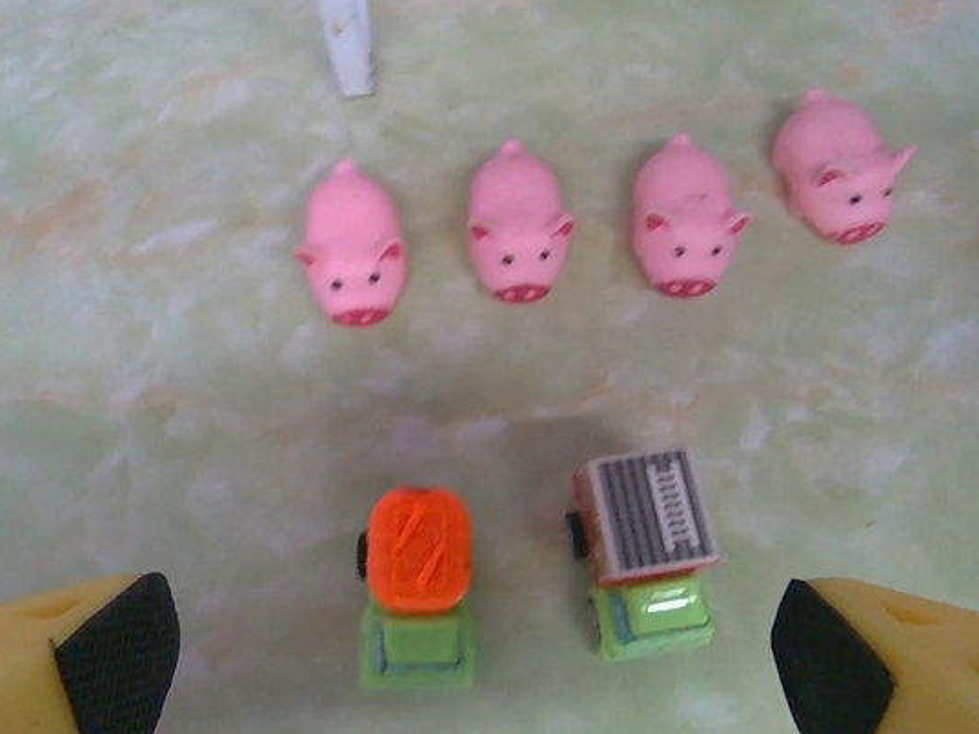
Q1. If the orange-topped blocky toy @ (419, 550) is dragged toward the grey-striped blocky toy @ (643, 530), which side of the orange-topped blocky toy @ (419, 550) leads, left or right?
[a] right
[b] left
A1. a

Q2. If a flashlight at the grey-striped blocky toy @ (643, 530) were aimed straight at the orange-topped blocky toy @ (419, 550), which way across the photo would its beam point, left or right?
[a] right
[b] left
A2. b

